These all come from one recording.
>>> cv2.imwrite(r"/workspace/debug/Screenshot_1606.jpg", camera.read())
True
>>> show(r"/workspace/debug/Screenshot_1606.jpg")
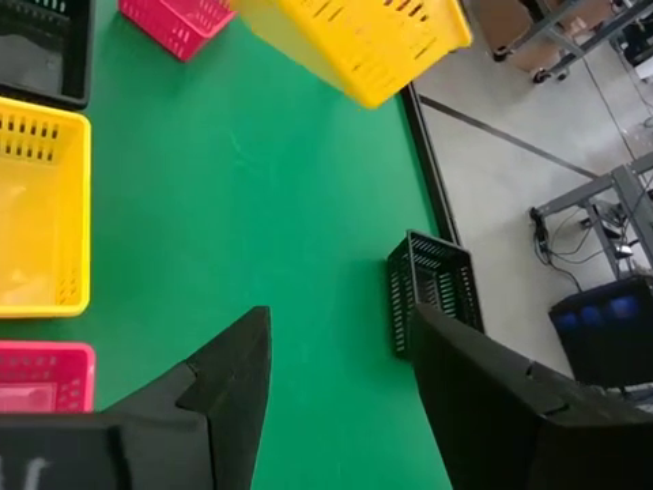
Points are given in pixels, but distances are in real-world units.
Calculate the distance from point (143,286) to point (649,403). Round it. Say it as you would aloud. Two hundred sixty-three centimetres.
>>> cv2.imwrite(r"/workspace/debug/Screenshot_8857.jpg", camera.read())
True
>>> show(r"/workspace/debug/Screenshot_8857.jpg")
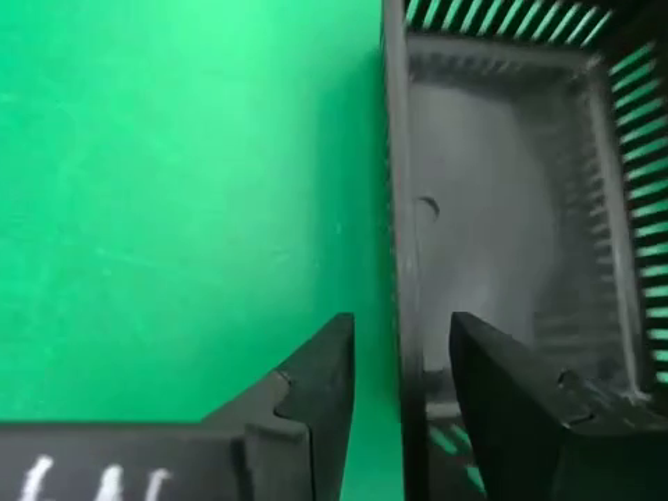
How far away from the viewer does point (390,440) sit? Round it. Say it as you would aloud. Thirteen centimetres.
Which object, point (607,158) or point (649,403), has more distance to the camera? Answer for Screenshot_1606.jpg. Point (607,158).
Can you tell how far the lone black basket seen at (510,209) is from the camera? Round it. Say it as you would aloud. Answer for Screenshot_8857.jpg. Fifteen centimetres.
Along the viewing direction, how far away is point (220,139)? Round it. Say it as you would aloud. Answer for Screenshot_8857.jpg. Fourteen centimetres.
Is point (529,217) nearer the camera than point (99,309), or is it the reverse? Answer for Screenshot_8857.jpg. Point (99,309).
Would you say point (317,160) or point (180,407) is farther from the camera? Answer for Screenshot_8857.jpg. Point (317,160).
